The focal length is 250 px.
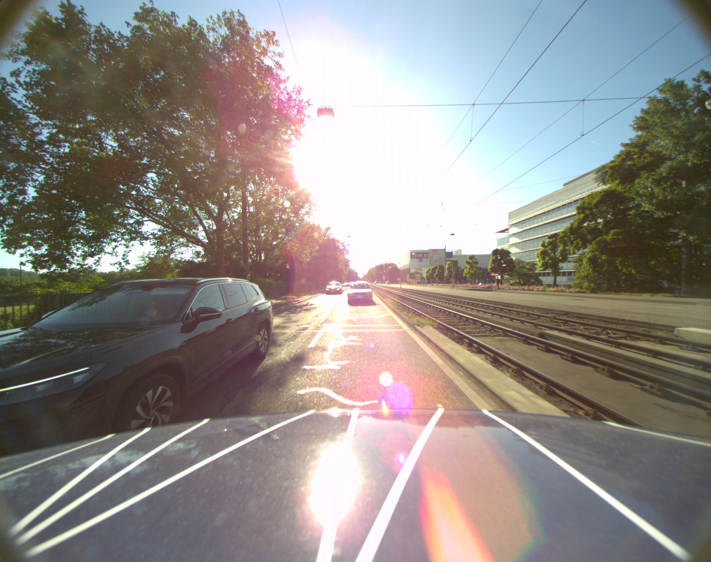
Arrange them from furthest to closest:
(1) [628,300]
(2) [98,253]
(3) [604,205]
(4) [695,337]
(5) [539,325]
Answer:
(3) [604,205], (1) [628,300], (2) [98,253], (5) [539,325], (4) [695,337]

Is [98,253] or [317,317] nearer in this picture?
[317,317]

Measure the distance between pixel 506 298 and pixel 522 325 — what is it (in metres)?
13.6

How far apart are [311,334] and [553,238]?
33069 millimetres

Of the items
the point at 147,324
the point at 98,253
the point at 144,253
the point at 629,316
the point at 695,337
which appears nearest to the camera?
the point at 147,324

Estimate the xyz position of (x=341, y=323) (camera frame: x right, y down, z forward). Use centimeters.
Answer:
(-61, 156, 971)

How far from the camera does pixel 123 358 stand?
2.22m

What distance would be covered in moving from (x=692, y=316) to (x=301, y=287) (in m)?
32.8

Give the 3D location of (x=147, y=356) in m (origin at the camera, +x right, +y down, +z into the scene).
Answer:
(-1.99, 0.69, 2.38)

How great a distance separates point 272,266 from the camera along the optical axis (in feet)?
106

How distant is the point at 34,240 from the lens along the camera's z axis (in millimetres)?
9809

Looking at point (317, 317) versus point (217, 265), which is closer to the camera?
point (317, 317)

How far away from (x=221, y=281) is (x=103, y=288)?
8.53 m

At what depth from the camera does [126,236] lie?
55.4 ft

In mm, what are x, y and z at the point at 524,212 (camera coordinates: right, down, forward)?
(53368, -22588, 79298)

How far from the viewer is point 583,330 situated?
8.06 metres

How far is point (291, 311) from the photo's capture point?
14245mm

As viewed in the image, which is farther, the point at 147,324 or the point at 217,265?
the point at 217,265

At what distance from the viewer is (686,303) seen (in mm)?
14004

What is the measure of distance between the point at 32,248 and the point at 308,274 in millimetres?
41049

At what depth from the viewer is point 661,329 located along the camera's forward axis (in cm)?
719

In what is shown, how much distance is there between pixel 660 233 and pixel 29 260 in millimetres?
34460

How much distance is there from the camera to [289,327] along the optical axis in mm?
9103
